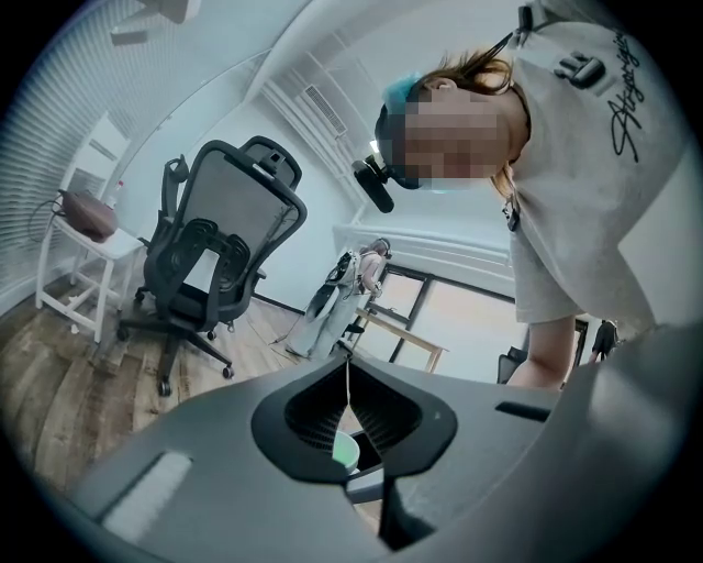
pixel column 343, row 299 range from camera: 155 cm
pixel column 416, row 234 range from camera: 234 cm
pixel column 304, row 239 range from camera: 306 cm
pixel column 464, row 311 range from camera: 225 cm
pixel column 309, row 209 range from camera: 295 cm
